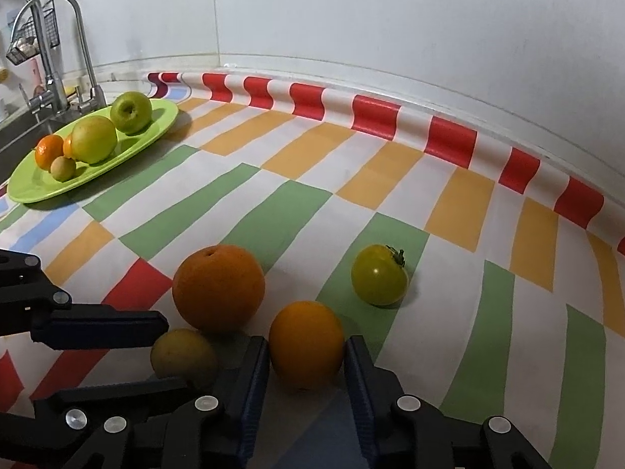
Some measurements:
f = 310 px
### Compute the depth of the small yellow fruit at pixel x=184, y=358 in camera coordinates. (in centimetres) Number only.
10.8

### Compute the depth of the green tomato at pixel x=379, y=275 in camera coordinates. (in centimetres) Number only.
13.9

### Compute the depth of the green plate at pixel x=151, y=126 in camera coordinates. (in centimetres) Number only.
28.7

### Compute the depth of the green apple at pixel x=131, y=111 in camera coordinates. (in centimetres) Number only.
26.8

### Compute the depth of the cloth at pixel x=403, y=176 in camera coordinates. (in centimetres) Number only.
23.3

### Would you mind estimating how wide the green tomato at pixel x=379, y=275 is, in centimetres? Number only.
2.8

